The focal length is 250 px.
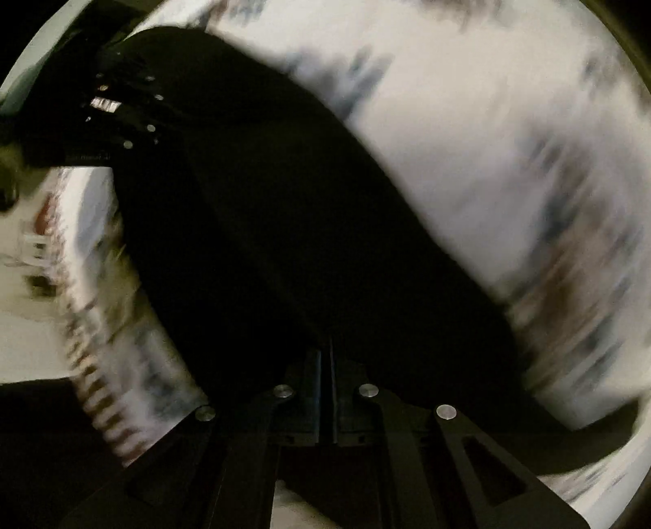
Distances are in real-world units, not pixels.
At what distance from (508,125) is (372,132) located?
5.17 inches

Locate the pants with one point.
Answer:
(265, 244)

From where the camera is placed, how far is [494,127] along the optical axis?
0.516 feet

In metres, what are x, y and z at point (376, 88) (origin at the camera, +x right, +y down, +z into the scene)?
(0.047, -0.170, 0.181)

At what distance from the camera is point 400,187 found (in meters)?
0.185

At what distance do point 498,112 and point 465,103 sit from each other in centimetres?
3.4

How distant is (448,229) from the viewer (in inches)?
6.99

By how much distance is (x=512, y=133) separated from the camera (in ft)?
0.498

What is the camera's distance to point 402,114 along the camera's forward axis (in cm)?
17.8

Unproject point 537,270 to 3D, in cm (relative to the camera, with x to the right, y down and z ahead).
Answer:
(18.2, -0.3, 15.9)

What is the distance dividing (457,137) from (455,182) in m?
0.043

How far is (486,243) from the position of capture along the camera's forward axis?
0.171 metres

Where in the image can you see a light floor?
(24, 342)

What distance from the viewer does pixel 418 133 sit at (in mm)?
177

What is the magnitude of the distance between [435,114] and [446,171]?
0.056m

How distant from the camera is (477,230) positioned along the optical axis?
6.77 inches
